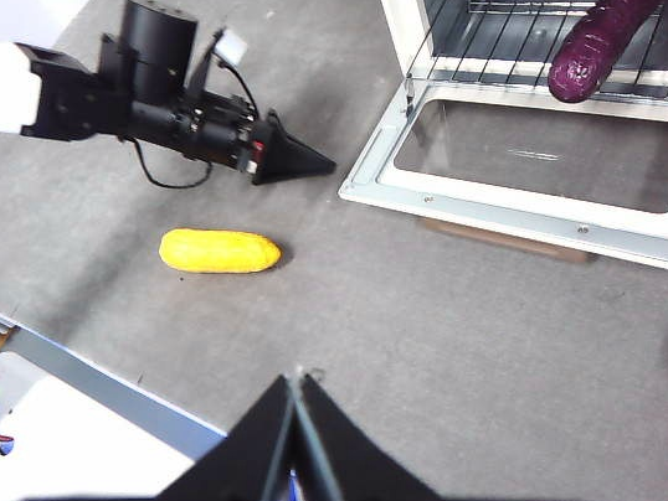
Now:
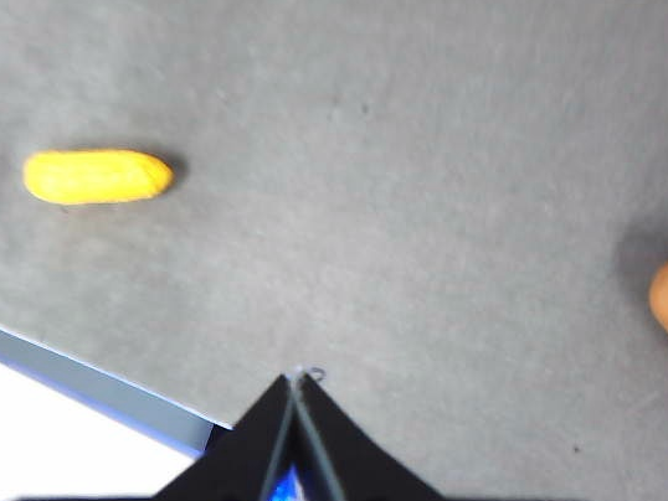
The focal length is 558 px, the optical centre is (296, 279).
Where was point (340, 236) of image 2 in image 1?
[420, 315]
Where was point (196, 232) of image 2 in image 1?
[293, 303]
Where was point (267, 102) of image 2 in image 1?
[366, 210]
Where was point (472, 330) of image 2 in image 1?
[535, 403]
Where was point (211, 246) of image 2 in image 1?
[305, 315]
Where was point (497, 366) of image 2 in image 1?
[558, 436]
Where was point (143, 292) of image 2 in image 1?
[238, 348]
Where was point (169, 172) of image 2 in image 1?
[278, 252]
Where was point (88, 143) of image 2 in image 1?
[212, 229]
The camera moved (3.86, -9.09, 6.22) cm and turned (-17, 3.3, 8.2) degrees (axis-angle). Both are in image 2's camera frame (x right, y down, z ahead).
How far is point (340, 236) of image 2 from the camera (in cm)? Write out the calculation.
Same point in image 1: (420, 315)
Lens distortion: small
Without the rotation = (420, 315) rotated by (17, -3.3, -8.2) degrees = (382, 132)
Shift in y = 132 − 236 = -104 px
Pixels from centre = 132 − 279 = -147 px
Depth = (focal length × move down − pixels from centre × move ahead) / shift = (558 × (-9.09) − (-147) × 6.22) / (-104) = (-5072.22 − (-914.34)) / (-104) = -4157.88 / (-104) = 40.0 cm
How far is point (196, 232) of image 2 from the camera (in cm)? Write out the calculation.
Same point in image 1: (293, 303)
Lens distortion: small
Without the rotation = (293, 303) rotated by (17, -3.3, -8.2) degrees = (251, 137)
Shift in y = 137 − 232 = -95 px
Pixels from centre = 137 − 279 = -142 px
Depth = (focal length × move down − pixels from centre × move ahead) / shift = (558 × (-9.09) − (-142) × 6.22) / (-95) = (-5072.22 − (-883.24)) / (-95) = -4188.98 / (-95) = 44.1 cm
